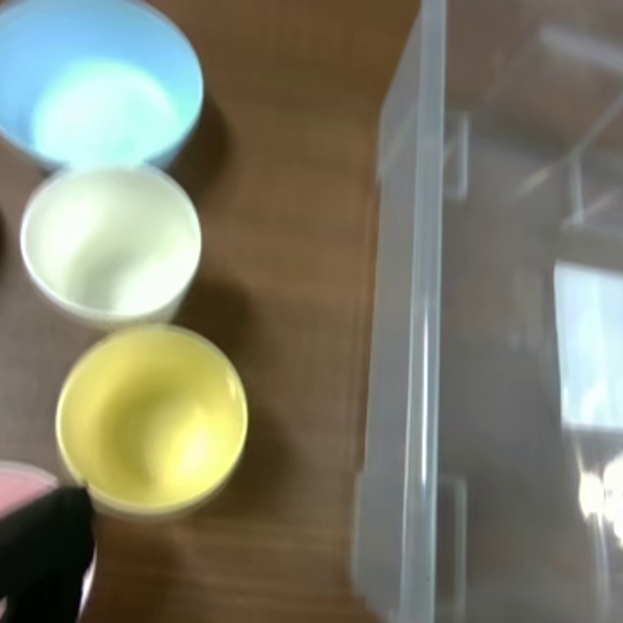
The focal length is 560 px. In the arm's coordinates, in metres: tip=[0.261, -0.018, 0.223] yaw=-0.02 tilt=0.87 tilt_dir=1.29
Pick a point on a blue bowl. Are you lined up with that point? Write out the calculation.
Blue bowl: pixel (85, 78)
Spot straight below the gripper: (235, 523)
Gap right in the image ≈ -0.121 m
Gap up in the image ≈ 0.267 m
Image right, in the arm's axes = (cos(yaw), sin(yaw)) = (cos(-0.02), sin(-0.02)) = (1.000, -0.020)
Image up, in the arm's axes = (-sin(yaw), cos(yaw)) = (0.020, 1.000)
Move = gap right × image right + gap up × image up = -0.121 × (1.000, -0.020) + 0.267 × (0.020, 1.000) = (-0.116, 0.269) m
Target = tip + move = (0.261, -0.018) + (-0.116, 0.269) = (0.145, 0.251) m
Length of the move = √((-0.116)² + 0.269²) = 0.293 m
Lined up (within 0.02 m)? 0.293 ≥ 0.02, so no
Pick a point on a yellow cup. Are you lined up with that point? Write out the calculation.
Yellow cup: pixel (151, 405)
Spot straight below the gripper: (235, 523)
Gap right in the image ≈ -0.052 m
Gap up in the image ≈ 0.060 m
Image right, in the arm's axes = (cos(yaw), sin(yaw)) = (cos(-0.02), sin(-0.02)) = (1.000, -0.020)
Image up, in the arm's axes = (-sin(yaw), cos(yaw)) = (0.020, 1.000)
Move = gap right × image right + gap up × image up = -0.052 × (1.000, -0.020) + 0.060 × (0.020, 1.000) = (-0.051, 0.061) m
Target = tip + move = (0.261, -0.018) + (-0.051, 0.061) = (0.210, 0.043) m
Length of the move = √((-0.051)² + 0.061²) = 0.080 m
Lined up (within 0.02 m)? 0.080 ≥ 0.02, so no
